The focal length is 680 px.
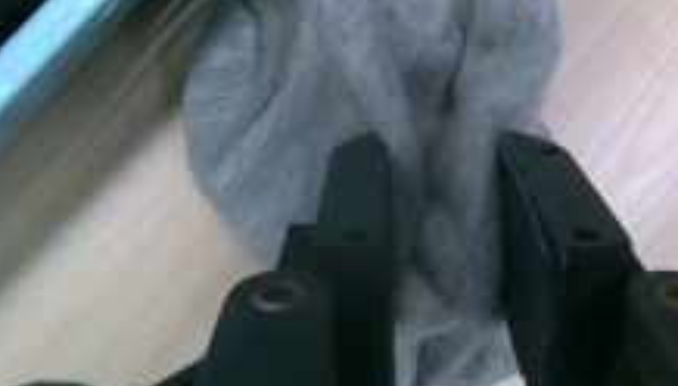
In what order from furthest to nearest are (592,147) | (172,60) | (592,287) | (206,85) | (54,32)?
1. (592,147)
2. (172,60)
3. (206,85)
4. (54,32)
5. (592,287)

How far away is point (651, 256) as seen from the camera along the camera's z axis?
21.6 centimetres

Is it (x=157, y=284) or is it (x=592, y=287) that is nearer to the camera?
(x=592, y=287)

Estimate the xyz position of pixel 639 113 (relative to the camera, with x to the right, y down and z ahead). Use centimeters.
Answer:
(9.5, -2.5, 20.6)

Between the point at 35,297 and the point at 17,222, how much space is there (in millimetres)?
21

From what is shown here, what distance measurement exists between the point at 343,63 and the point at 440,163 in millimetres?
23

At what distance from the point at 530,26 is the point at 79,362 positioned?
0.500 ft

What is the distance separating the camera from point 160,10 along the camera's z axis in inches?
7.02

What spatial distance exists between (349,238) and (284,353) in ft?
0.068

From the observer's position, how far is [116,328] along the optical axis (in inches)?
7.65

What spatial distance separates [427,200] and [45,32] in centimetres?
6.4

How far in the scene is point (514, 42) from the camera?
0.369 feet

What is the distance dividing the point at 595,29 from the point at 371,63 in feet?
0.398

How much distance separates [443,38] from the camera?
0.368 ft

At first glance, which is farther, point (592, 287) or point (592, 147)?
point (592, 147)

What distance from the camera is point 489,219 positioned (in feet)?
0.340

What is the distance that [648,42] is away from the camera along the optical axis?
20.2cm

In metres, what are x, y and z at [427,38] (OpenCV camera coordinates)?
(0.015, -0.026, 0.111)

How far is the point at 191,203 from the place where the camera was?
190 mm

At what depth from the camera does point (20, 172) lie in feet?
0.595

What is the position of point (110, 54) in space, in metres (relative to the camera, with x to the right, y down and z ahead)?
(-0.060, -0.037, 0.179)

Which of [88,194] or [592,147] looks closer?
[88,194]

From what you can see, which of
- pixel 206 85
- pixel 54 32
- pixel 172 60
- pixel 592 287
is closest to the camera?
pixel 592 287
